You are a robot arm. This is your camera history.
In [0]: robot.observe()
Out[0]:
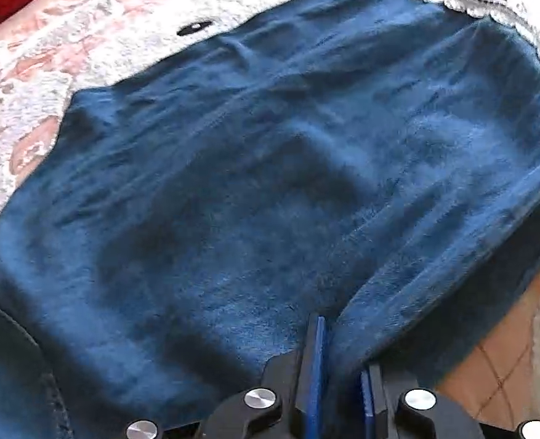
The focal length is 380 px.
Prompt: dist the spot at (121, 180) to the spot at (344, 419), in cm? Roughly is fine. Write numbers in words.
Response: Fourteen centimetres

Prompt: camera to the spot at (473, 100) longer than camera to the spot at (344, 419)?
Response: Yes

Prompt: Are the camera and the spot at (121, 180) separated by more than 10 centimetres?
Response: Yes

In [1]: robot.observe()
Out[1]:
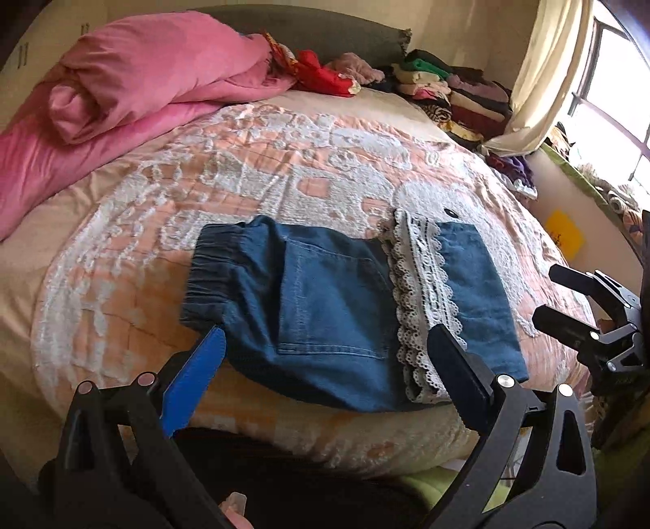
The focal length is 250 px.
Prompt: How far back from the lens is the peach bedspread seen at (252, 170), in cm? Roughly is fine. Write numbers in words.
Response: Thirty-five centimetres

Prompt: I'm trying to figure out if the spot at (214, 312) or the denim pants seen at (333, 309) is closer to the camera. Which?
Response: The spot at (214, 312)

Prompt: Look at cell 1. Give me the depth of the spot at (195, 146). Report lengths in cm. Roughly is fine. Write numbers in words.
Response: Thirty-six centimetres

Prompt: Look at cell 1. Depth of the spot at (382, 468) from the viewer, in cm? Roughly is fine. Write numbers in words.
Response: Eighteen centimetres

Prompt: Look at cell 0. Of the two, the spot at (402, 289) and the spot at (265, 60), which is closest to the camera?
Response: The spot at (402, 289)

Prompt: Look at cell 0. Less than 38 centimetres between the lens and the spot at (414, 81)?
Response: Yes

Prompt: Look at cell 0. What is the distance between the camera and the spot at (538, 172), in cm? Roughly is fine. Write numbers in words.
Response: Twelve centimetres

